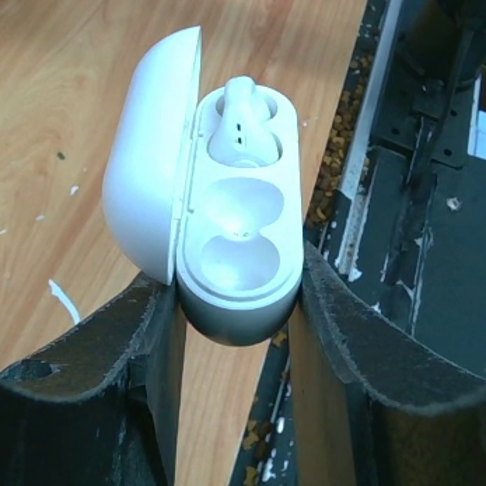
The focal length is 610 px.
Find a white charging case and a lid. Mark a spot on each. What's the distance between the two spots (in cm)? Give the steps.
White charging case: pixel (203, 217), depth ≈ 11.7 cm
Lid: pixel (150, 147), depth ≈ 10.5 cm
Gap across the image ≈ 1.5 cm
Depth gap = 11.7 − 10.5 = 1.2 cm
Distance = √(gap across the image² + depth gap²) = √(1.5² + 1.2²) = 1.9 cm
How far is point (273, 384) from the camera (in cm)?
32.6
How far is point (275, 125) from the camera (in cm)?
13.6
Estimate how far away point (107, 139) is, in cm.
38.2
